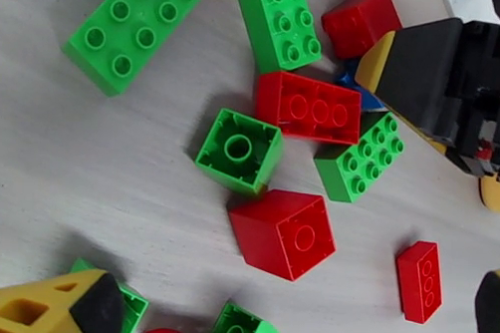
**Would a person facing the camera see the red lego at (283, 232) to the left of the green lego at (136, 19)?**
yes

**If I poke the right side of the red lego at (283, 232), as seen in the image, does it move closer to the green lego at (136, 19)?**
yes

